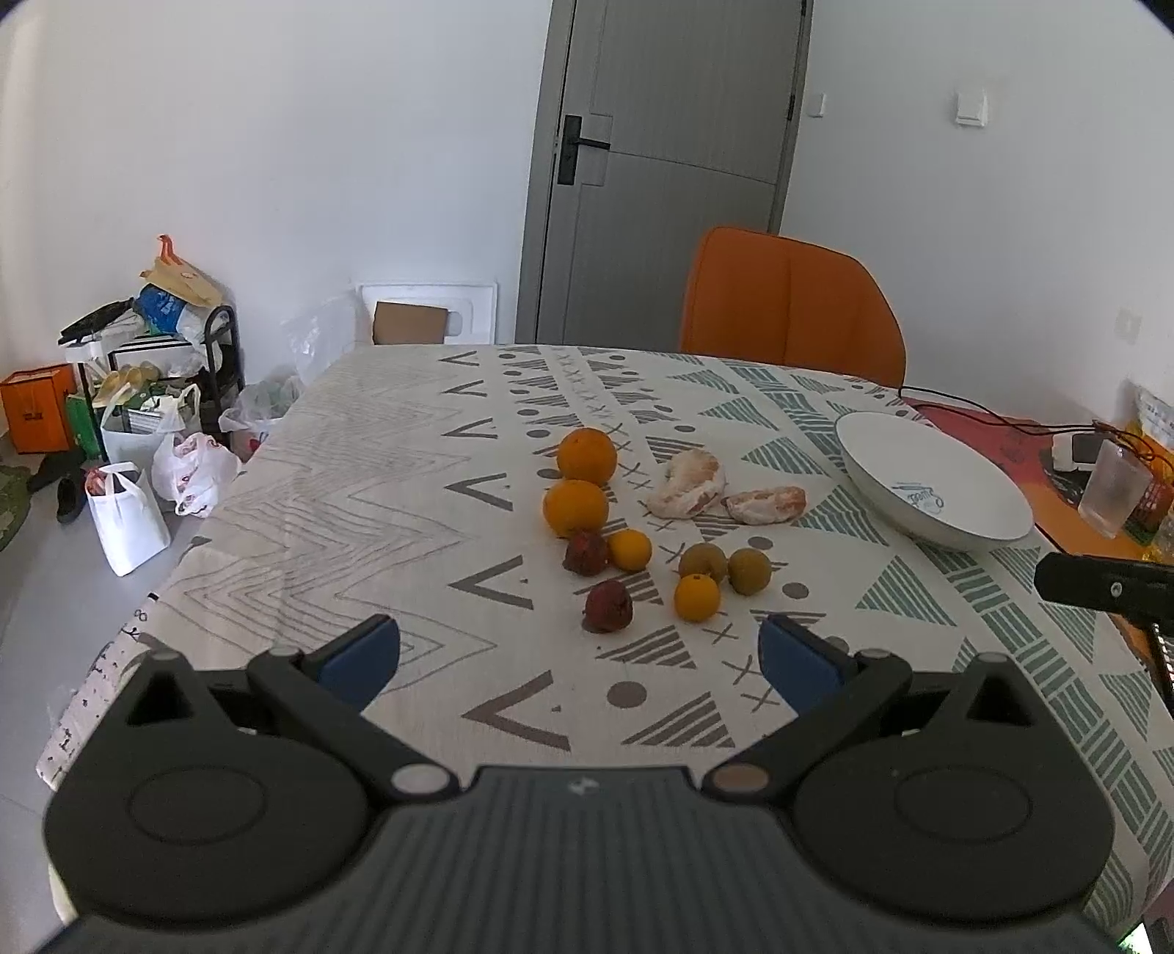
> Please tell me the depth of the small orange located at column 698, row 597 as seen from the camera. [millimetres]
approx. 282 millimetres
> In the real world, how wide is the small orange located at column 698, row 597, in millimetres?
approx. 25 millimetres
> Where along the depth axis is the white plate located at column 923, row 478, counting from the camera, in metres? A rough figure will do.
approx. 0.46 metres
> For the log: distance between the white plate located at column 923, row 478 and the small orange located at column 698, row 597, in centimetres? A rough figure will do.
approx. 33 centimetres
